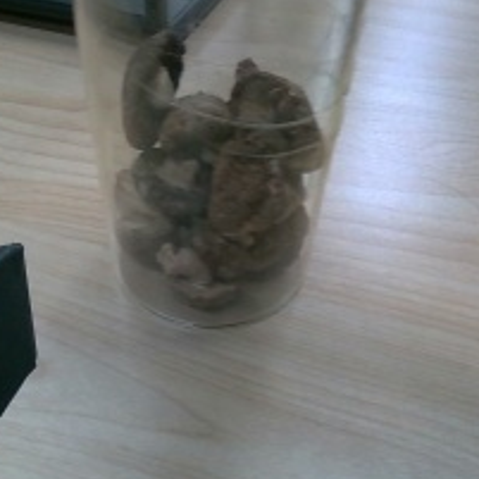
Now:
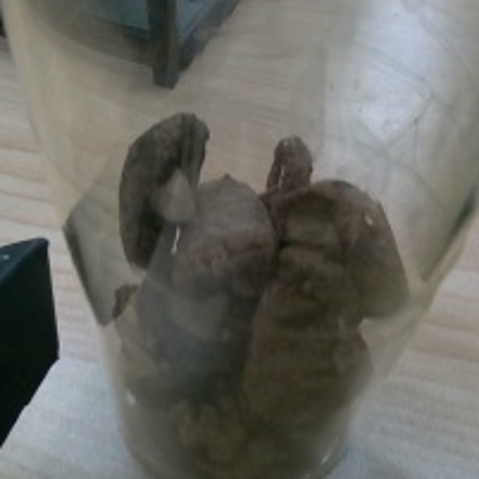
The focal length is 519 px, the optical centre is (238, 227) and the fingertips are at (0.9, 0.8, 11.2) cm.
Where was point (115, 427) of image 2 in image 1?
[116, 283]
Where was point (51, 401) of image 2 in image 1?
[62, 267]
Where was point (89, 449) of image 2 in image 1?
[95, 296]
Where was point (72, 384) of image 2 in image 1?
[82, 256]
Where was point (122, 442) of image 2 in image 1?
[122, 293]
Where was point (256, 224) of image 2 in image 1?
[217, 106]
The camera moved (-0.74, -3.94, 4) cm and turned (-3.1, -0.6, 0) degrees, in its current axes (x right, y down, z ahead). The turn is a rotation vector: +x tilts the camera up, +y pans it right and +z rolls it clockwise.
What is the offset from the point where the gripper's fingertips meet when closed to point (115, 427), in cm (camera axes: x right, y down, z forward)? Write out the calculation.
Same point in image 1: (116, 283)
Lens distortion: small
With the camera's turn undone = (116, 283) rotated by (3.1, 0.6, 0) degrees = (122, 255)
Parallax in y = 255 - 427 = -172 px
Pixels from centre = 255 - 227 = 28 px
Depth = (focal length × move down - pixels from centre × move ahead) / parallax = (519 × (-3.94) - 28 × 4) / (-172) = (-2044.86 - 112) / (-172) = -2156.86 / (-172) = 12.5 cm
Right of the camera = (x - centre x) × depth / focal length = (115 - 238) × 12.5 / 519 = -3.0 cm
Down from the camera = (y - centre y) × depth / focal length = (427 - 227) × 12.5 / 519 = 4.8 cm
Offset = (right, down, depth) - fingertips = (-3.0, 4.8, 12.5) - (0.9, 0.8, 11.2) = (-3.9, 4.0, 1.3) cm
Would the fingertips close on that exact spot? no
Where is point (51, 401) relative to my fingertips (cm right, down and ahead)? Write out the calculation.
Same point in image 1: (62, 267)
Lens distortion: small
With the camera's turn undone = (62, 267) rotated by (3.1, 0.6, 0) degrees = (69, 239)
Parallax in y = 239 - 401 = -162 px
Pixels from centre = 239 - 227 = 12 px
Depth = (focal length × move down - pixels from centre × move ahead) / parallax = (519 × (-3.94) - 12 × 4) / (-162) = (-2044.86 - 48) / (-162) = -2092.86 / (-162) = 12.9 cm
Right of the camera = (x - centre x) × depth / focal length = (51 - 238) × 12.9 / 519 = -4.6 cm
Down from the camera = (y - centre y) × depth / focal length = (401 - 227) × 12.9 / 519 = 4.3 cm
Offset = (right, down, depth) - fingertips = (-4.6, 4.3, 12.9) - (0.9, 0.8, 11.2) = (-5.5, 3.5, 1.7) cm
Would the fingertips close on that exact spot? no
